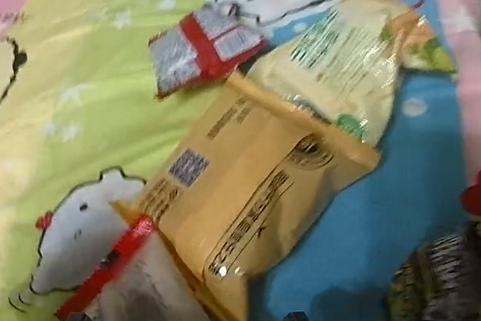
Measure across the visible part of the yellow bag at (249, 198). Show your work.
Actual size ≈ 6.3 cm
Edges: (179, 144), (301, 239)
Size in the image = sqrt((301 - 179)^2 + (239 - 144)^2) = 155 px
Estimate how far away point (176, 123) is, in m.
0.20
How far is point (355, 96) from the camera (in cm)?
14.4
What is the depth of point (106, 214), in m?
0.20
